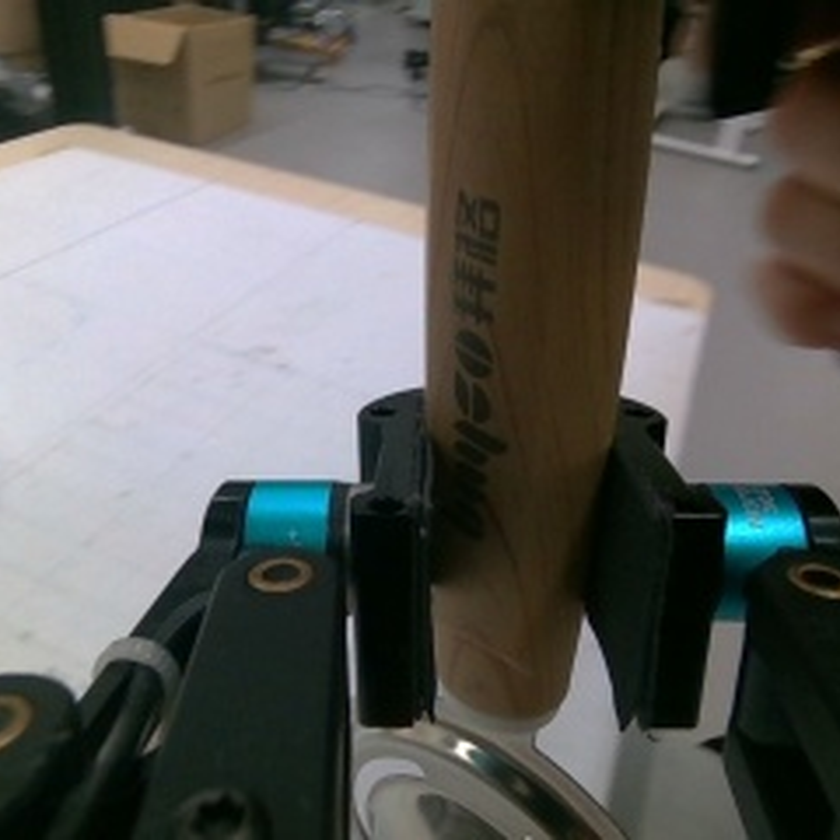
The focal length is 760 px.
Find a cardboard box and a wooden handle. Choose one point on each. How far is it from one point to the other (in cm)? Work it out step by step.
Cardboard box: pixel (180, 47), depth ≈ 232.7 cm
Wooden handle: pixel (540, 61), depth ≈ 7.4 cm
Difference across the image ≈ 136.1 cm
Depth difference = 232.7 - 7.4 = 225.3 cm
Distance = √(difference across the image² + depth difference²) = √(136.1² + 225.3²) = 263.2 cm
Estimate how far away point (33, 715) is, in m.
0.056
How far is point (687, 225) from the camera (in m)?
2.418
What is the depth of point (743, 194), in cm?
273.3
